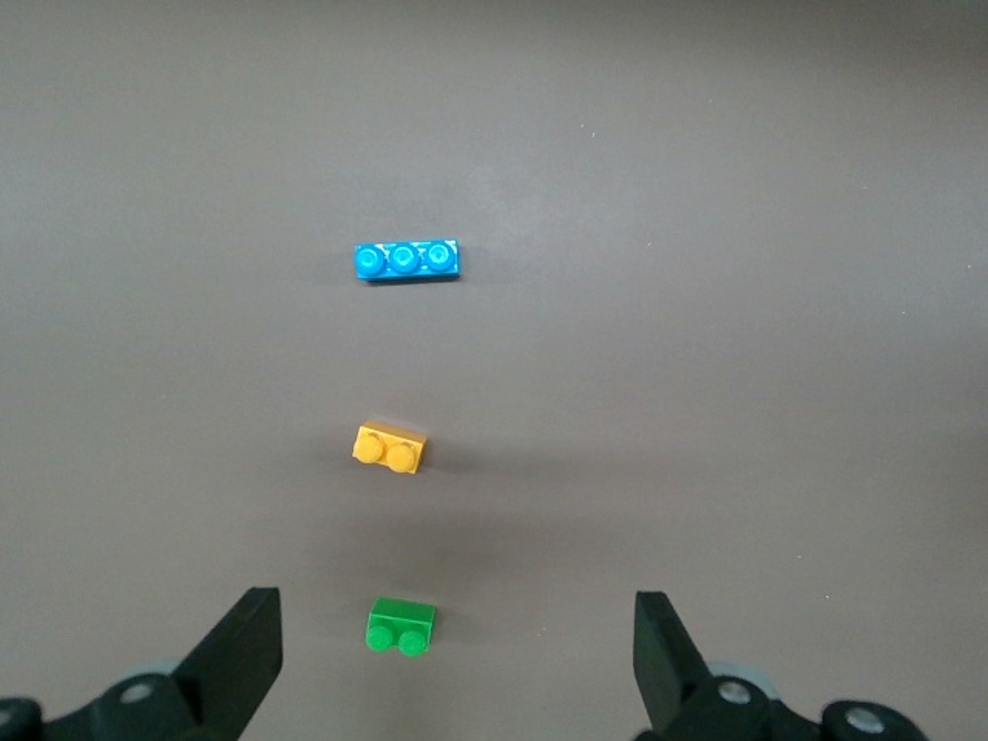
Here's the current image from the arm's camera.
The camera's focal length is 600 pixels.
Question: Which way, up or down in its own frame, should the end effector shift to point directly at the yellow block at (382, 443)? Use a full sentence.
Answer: To aim directly at the yellow block at (382, 443), the end effector must shift, in its own frame, down.

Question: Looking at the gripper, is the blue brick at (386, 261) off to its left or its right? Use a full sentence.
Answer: The side of the gripper that the blue brick at (386, 261) is on is the left.

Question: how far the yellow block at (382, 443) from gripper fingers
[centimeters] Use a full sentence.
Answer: The gap from the gripper tips to the yellow block at (382, 443) is around 41.0cm.

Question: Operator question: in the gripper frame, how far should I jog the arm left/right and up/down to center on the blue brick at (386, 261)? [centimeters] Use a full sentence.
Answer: The sideways and vertical offset from the gripper's axis to the blue brick at (386, 261) is 9.2cm to the left and 13.3cm up.

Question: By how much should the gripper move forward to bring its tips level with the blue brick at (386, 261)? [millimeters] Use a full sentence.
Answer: The axial distance from the jaws to the blue brick at (386, 261) is 389mm.

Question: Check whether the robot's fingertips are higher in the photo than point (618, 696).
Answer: Yes.

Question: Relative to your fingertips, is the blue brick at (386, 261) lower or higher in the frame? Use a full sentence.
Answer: In the frame, the blue brick at (386, 261) appears higher than the fingertips.

